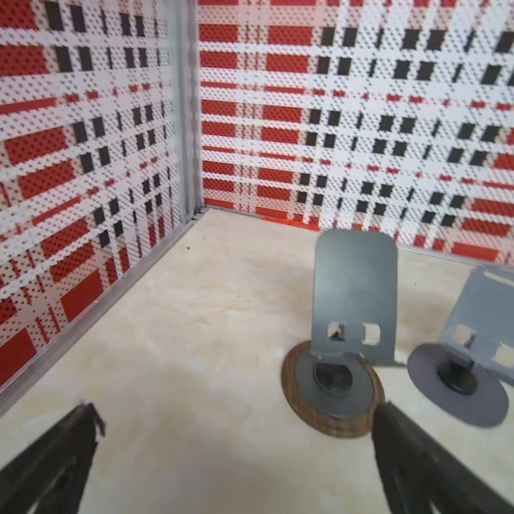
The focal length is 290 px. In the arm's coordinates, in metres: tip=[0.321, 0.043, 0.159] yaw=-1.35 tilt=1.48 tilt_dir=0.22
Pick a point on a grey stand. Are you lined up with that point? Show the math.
Grey stand: at (505, 309)
Where the gripper would land if it went straight down: below the picture
Error right in the picture ≈ 0.232 m
Error up in the picture ≈ 0.127 m
Picture right, in the arm's axes = (cos(yaw), sin(yaw)) = (cos(-1.35), sin(-1.35)) = (0.219, -0.976)
Picture up, in the arm's axes = (-sin(yaw), cos(yaw)) = (0.976, 0.219)
Move = error right × picture right + error up × picture up = 0.232 × (0.219, -0.976) + 0.127 × (0.976, 0.219) = (0.175, -0.199) m
Goal = tip + move = (0.321, 0.043) + (0.175, -0.199) = (0.496, -0.156) m
Distance to move = √(0.175² + (-0.199)²) = 0.265 m
Lined up (within 0.02 m)? 0.265 ≥ 0.02, so no
